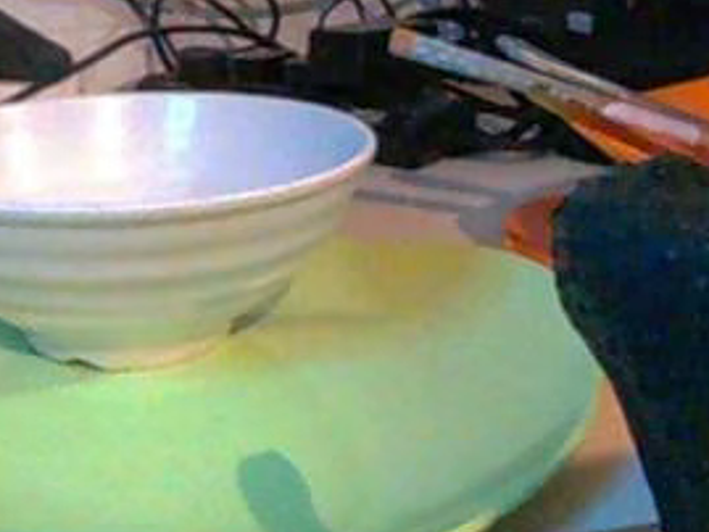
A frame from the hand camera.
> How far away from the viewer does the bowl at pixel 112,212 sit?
The depth is 25.9 cm.
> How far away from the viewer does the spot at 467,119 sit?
The depth is 61.4 cm.
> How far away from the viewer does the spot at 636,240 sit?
The depth is 9.4 cm.
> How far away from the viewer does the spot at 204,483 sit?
The depth is 26.0 cm.
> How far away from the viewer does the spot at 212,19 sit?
The depth is 81.7 cm.
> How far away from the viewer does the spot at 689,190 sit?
The depth is 9.6 cm.
